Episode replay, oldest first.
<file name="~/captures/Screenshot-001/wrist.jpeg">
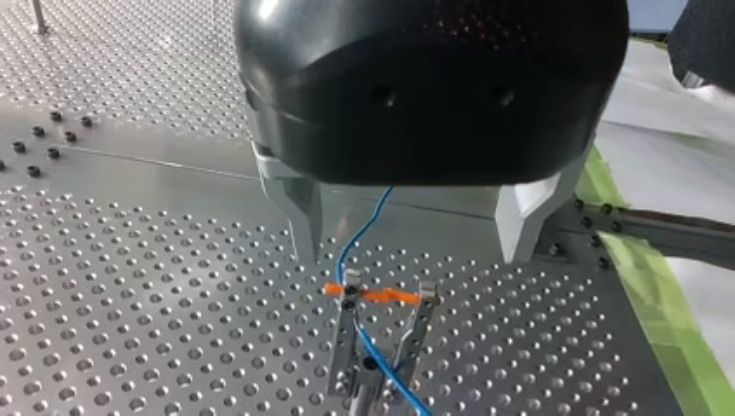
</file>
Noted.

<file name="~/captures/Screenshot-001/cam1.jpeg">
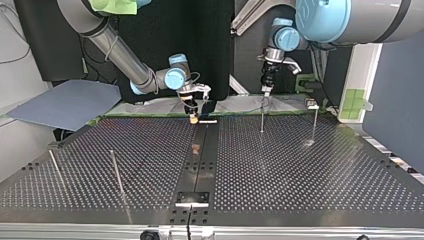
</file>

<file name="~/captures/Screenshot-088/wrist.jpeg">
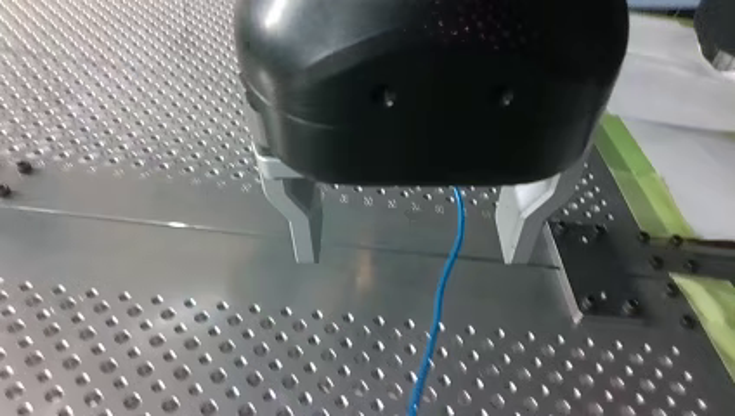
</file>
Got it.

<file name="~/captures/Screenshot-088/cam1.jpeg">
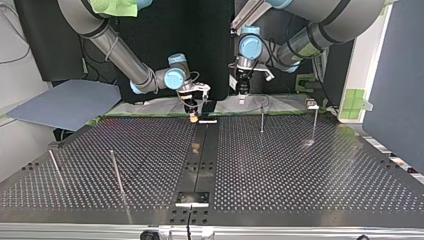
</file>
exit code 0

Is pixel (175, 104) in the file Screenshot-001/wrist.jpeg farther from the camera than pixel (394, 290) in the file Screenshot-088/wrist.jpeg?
yep

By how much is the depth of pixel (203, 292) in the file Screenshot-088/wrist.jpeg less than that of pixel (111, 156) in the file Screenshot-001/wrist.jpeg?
5.6 inches

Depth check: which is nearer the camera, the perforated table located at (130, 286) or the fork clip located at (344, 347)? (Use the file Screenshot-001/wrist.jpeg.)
the fork clip

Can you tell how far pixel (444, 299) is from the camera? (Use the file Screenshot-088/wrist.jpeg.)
14.3 inches

